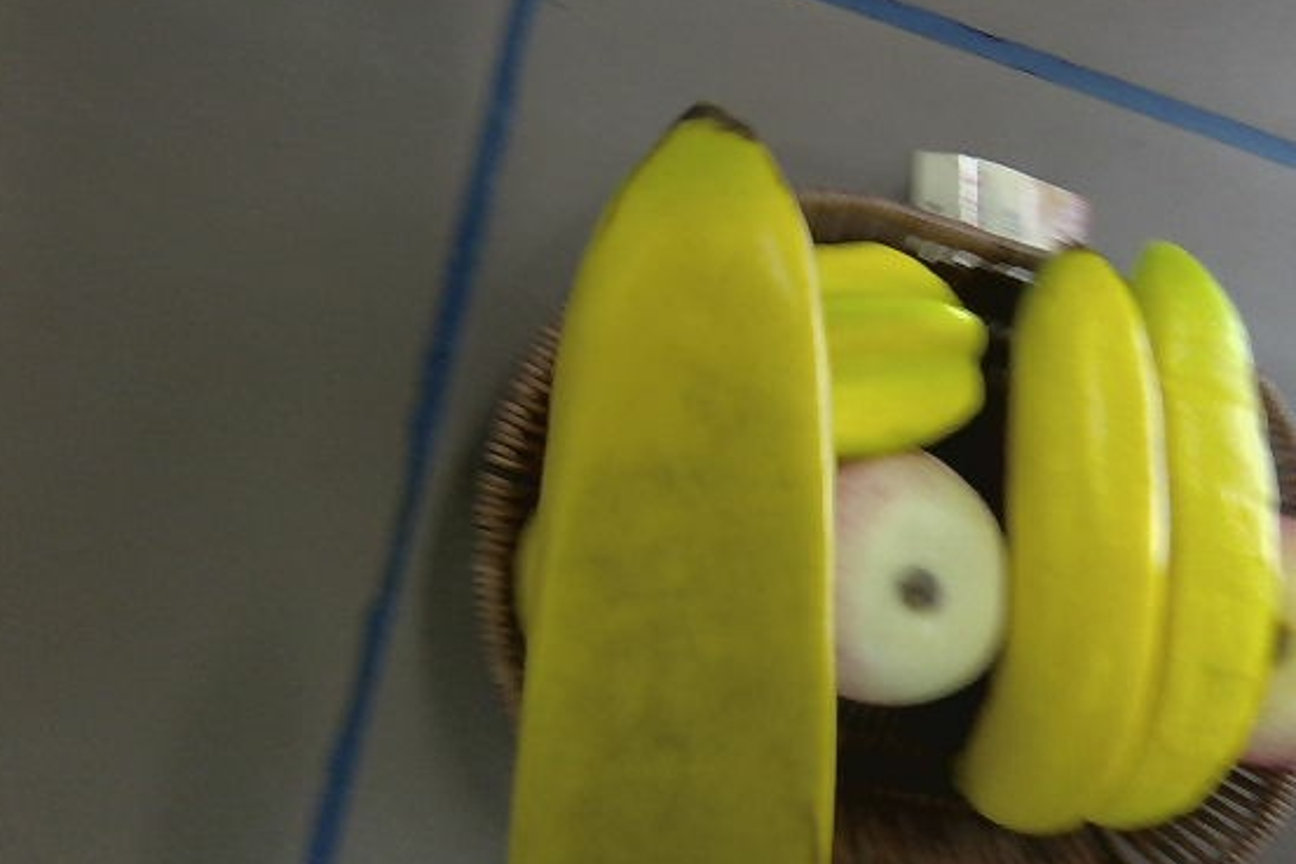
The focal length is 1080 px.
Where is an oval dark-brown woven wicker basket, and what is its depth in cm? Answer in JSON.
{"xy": [912, 855], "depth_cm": 34.9}
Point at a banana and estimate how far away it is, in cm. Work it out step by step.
Location: (678, 715)
Endpoints: (537, 512), (829, 528)
Span in the image = sqrt((829 - 537)**2 + (528 - 512)**2) = 292 px
Physical span ~ 3.4 cm
Depth = focal length * physical span / span in the image = 1080 * 3.4 / 292 = 12.6 cm
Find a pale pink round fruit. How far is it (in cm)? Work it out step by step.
Location: (917, 579)
Endpoints: (921, 453), (921, 701)
Span in the image = 701 - 453 = 248 px
Physical span ~ 7.3 cm
Depth = focal length * physical span / span in the image = 1080 * 7.3 / 248 = 31.8 cm
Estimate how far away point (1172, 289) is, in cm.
33.8
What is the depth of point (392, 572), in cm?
36.5
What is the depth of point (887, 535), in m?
0.315
